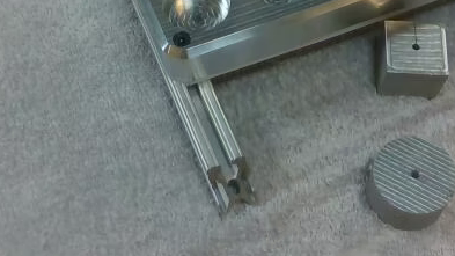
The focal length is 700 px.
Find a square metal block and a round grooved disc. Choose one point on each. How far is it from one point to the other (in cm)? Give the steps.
Square metal block: at (411, 56), depth ≈ 44.4 cm
Round grooved disc: at (413, 177), depth ≈ 40.8 cm
Gap in the image plane ≈ 7.4 cm
Depth gap = 44.4 − 40.8 = 3.6 cm
Straight-line distance = √(gap in the image plane² + depth gap²) = √(7.4² + 3.6²) = 8.2 cm
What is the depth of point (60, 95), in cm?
45.8
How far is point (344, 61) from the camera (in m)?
0.476
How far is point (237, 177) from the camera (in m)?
0.418
